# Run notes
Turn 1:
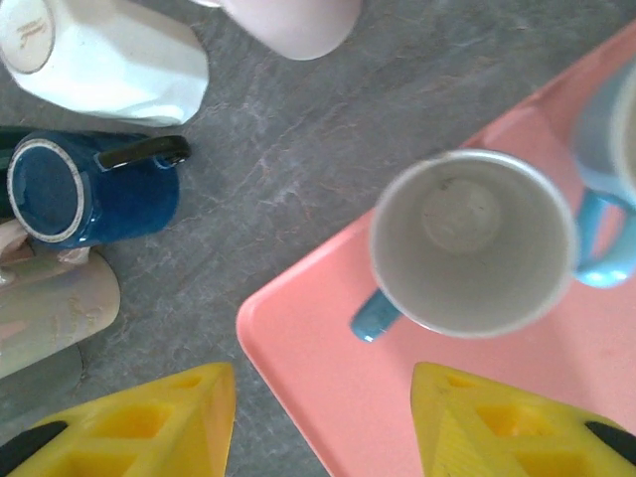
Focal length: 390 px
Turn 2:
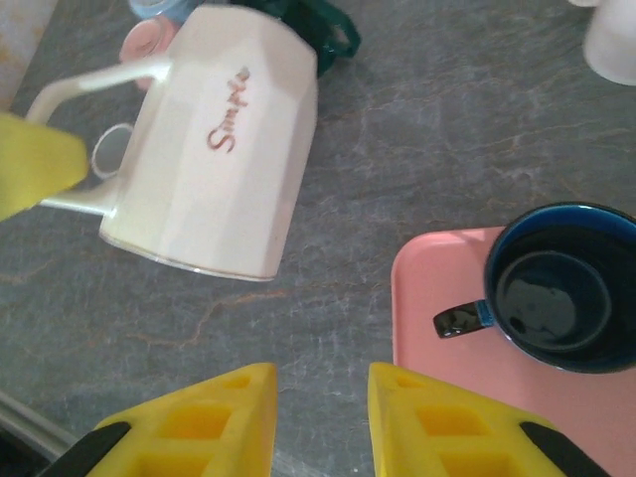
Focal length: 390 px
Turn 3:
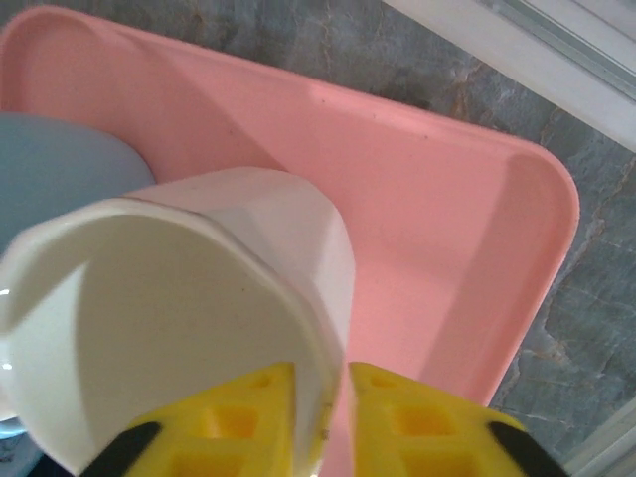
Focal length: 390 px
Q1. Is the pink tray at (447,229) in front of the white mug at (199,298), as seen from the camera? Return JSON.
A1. {"answer": false}

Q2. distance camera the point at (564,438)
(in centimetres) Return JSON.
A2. {"answer_cm": 20.4}

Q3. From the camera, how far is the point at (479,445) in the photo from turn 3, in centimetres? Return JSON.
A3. {"answer_cm": 5.7}

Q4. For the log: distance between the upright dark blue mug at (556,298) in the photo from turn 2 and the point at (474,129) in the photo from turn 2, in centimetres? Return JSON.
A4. {"answer_cm": 15.3}

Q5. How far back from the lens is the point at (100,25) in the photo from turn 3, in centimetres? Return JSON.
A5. {"answer_cm": 16.8}

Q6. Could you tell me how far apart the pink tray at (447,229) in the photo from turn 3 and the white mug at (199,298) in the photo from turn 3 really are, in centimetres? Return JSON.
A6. {"answer_cm": 11.2}

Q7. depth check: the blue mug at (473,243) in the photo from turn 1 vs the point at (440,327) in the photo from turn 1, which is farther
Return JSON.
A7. {"answer": "blue mug at (473,243) in the photo from turn 1"}

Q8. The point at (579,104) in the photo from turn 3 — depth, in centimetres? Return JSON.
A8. {"answer_cm": 15.9}

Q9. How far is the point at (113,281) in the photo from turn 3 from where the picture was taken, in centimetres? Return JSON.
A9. {"answer_cm": 11.4}

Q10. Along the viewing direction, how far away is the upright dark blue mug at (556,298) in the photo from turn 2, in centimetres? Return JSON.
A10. {"answer_cm": 27.0}

